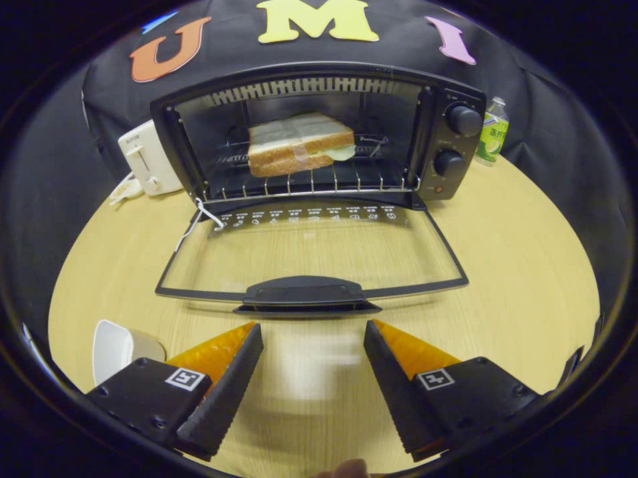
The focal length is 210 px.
By what amount is the spot at 151,208 deeper than the toaster oven door @ 310,255?
(A) 4 centimeters
(B) 8 centimeters
Answer: B
The white pop-up toaster @ 149,159 or the black toaster oven @ 310,133: which one is nearer the camera?
(A) the black toaster oven
(B) the white pop-up toaster
Answer: A
Is distance camera to the spot at 383,257 smaller than 9 centimeters?
(A) No
(B) Yes
Answer: A
Tell me which of the spot at 481,164 and the spot at 357,246 is more distant from the lens.
(A) the spot at 481,164
(B) the spot at 357,246
Answer: A
depth of the spot at 264,180
(A) 38 centimeters
(B) 105 centimeters
(C) 23 centimeters
(D) 63 centimeters
Answer: C
Are the camera and the spot at 308,374 less than 28 centimeters apart?
(A) Yes
(B) No
Answer: A
Camera-to-spot at 431,157 range?
(A) 19 centimeters
(B) 40 centimeters
Answer: A
